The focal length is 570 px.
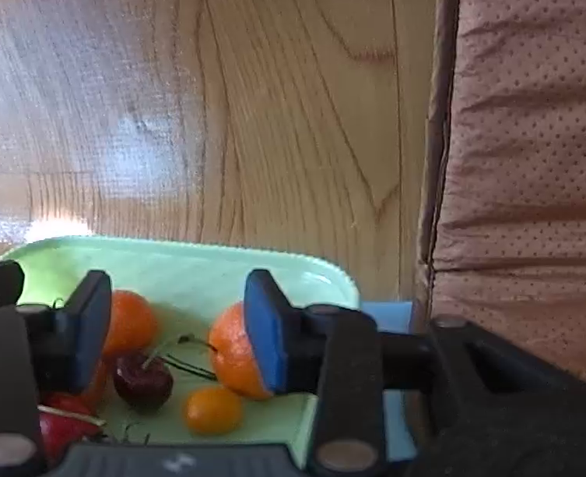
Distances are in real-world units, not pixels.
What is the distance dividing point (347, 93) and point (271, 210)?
0.082 meters

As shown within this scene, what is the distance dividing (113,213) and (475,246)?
21.5 cm

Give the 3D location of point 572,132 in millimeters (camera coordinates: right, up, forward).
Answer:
(140, 46, 260)

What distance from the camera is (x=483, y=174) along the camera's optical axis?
0.281 metres

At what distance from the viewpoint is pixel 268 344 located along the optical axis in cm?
10.9

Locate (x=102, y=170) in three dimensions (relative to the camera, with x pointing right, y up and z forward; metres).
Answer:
(-0.114, 0.040, 0.333)

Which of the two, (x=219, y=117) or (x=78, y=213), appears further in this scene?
(x=78, y=213)

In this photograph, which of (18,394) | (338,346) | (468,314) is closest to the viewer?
(18,394)

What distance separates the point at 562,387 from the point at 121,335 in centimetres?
20.9

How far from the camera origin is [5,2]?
26.5 cm

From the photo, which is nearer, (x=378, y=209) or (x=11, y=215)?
(x=378, y=209)

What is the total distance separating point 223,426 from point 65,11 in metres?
0.216

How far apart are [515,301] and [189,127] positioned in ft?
0.644

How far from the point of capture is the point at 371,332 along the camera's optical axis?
3.66 inches

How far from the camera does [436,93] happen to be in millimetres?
269

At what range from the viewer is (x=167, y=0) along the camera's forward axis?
0.260m

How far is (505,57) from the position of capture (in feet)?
0.805

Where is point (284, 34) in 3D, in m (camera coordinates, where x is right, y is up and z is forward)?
(-0.002, 0.098, 0.270)

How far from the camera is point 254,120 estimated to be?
0.992 feet

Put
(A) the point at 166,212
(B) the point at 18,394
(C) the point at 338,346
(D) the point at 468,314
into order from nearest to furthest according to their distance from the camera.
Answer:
(B) the point at 18,394 → (C) the point at 338,346 → (D) the point at 468,314 → (A) the point at 166,212

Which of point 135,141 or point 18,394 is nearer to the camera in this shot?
point 18,394

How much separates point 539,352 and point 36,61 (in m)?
0.298

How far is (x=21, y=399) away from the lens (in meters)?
0.065
